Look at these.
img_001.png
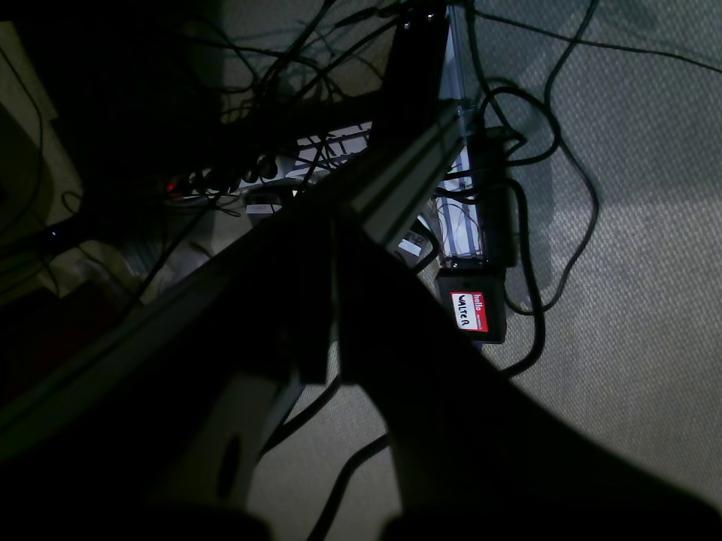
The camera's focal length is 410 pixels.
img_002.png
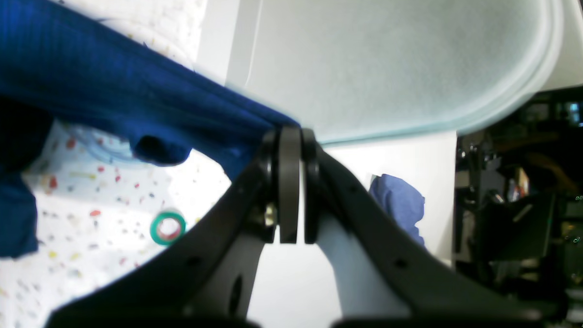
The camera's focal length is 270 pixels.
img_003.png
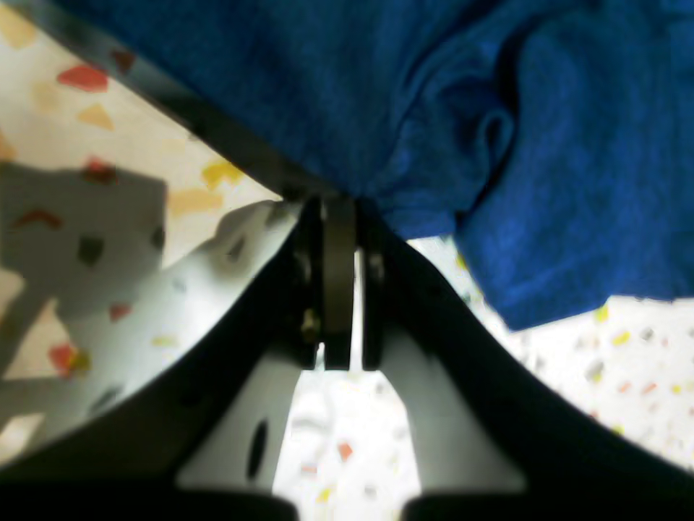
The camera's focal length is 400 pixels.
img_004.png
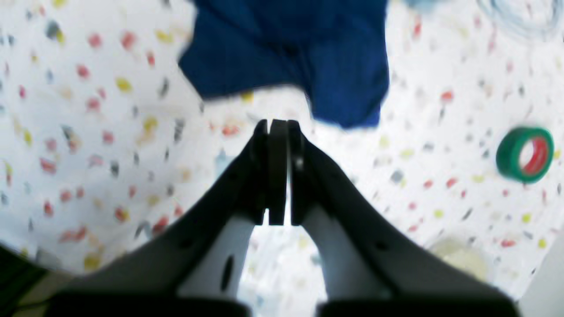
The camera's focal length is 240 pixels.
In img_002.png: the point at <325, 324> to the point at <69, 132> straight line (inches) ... 26
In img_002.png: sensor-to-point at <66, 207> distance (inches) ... 14
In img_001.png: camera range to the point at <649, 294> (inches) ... 23
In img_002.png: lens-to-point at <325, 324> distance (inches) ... 26
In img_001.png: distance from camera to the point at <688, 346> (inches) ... 24
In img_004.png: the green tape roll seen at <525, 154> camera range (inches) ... 9
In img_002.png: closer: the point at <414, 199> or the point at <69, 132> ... point at <69, 132>
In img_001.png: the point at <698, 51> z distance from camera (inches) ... 18
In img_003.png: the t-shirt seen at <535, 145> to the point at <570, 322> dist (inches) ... 4
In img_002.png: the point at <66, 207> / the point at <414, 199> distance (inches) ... 34
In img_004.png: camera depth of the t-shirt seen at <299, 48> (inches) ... 8
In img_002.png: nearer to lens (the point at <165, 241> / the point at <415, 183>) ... point at <165, 241>
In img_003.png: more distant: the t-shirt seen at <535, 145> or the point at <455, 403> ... t-shirt seen at <535, 145>
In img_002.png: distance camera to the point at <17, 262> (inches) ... 13
